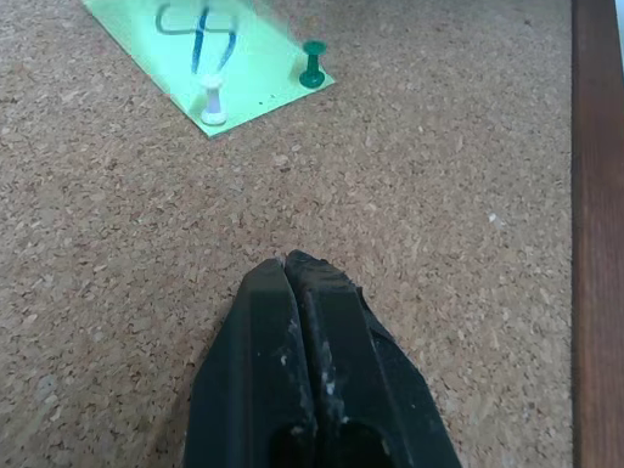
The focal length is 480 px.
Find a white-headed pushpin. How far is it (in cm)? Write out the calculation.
Position in the image: (214, 114)
Edges: (214, 74), (214, 125)
Size in the image = 125 − 74 = 51 px
Real size ≈ 1.4 cm
Depth = focal length × real size / size in the image = 480 × 1.4 / 51 = 13.2 cm
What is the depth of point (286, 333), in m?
0.072
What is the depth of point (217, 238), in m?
0.111
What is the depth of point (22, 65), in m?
0.138
